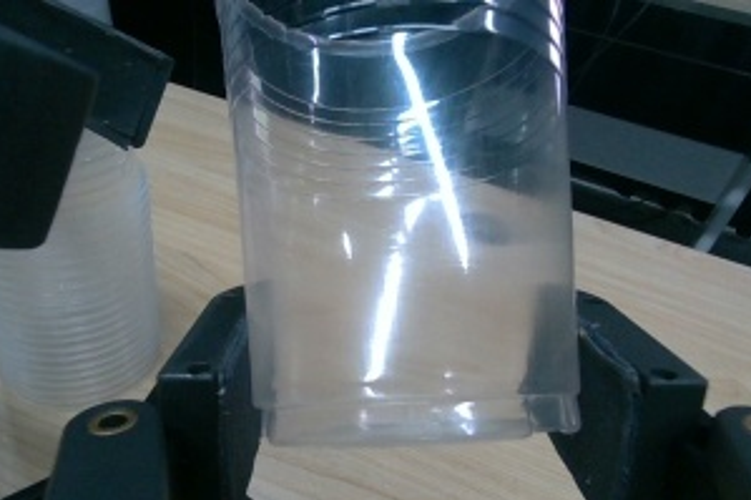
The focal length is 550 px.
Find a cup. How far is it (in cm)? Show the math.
Pixel: (398, 96)
Edge pixels: (242, 225), (568, 209)
Size in pixels = sqrt((568 - 242)**2 + (225 - 209)**2) = 326 px
True size ~ 4.6 cm
Distance = focal length * true size / size in pixels = 550 * 4.6 / 326 = 7.8 cm
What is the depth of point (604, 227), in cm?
46.3
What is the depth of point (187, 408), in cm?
6.9
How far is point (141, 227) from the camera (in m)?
0.21
